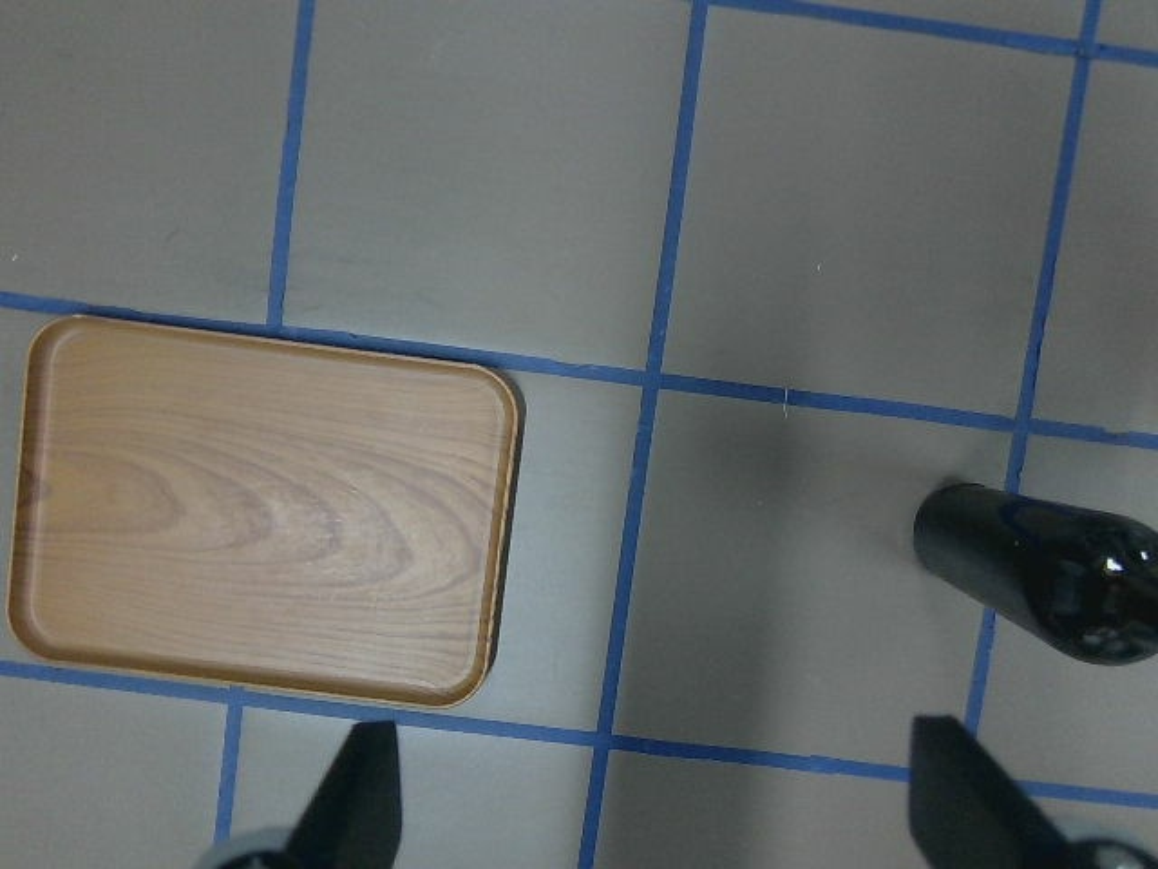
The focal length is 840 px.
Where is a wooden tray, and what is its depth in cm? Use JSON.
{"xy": [256, 511], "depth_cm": 53.8}
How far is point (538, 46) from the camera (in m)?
0.523
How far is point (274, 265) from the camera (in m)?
0.530
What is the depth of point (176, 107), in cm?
52.2
